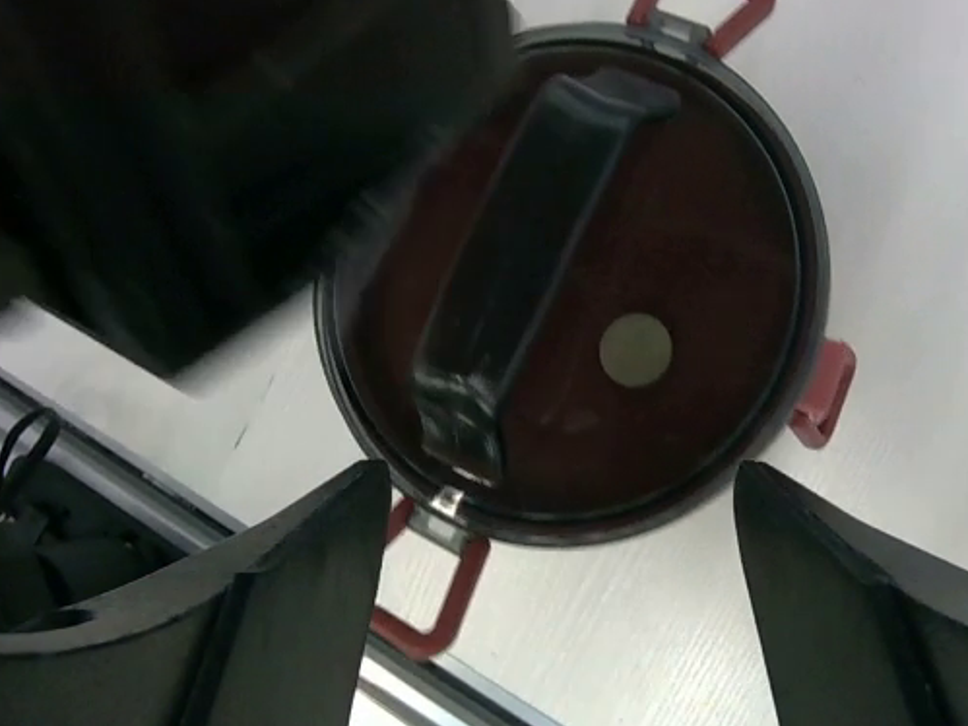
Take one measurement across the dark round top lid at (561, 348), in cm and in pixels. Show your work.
Real span ≈ 12.5 cm
Edge pixels: (466, 492), (725, 101)
Apparent span = sqrt((725 - 466)^2 + (492 - 101)^2) = 469 px
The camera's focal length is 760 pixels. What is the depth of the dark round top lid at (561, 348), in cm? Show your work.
Distance = focal length * real span / apparent span = 760 * 12.5 / 469 = 20.3 cm
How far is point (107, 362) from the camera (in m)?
0.449
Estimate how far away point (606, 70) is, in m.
0.203
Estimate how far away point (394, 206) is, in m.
0.108
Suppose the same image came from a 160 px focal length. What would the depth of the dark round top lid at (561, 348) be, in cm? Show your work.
Distance = focal length * real span / apparent span = 160 * 12.5 / 469 = 4.3 cm
